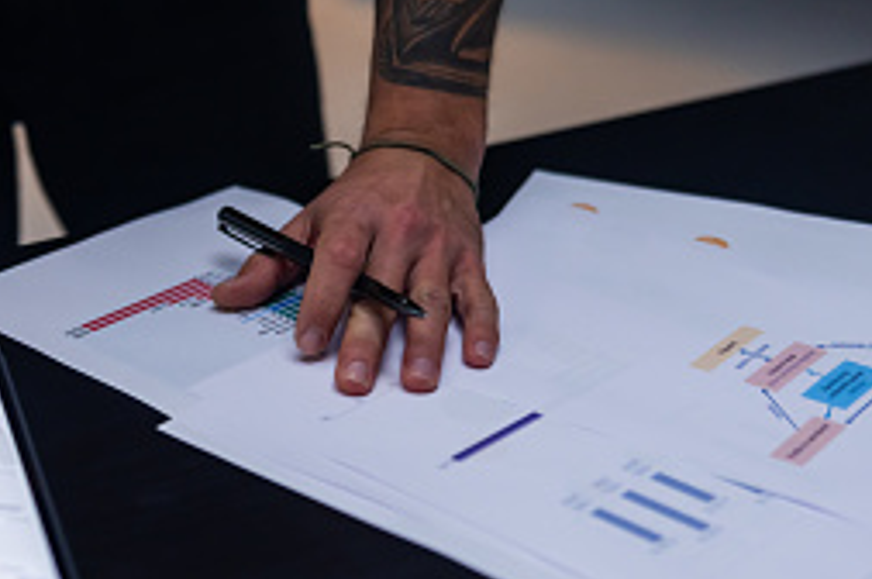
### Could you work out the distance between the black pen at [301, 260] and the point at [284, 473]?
17.3 cm.

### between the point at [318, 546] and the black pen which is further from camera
The black pen.

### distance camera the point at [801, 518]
97.9 cm.

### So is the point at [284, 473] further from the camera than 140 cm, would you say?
No.

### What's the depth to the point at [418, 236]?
117.3 cm.

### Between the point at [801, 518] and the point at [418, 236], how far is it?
27.0 cm.

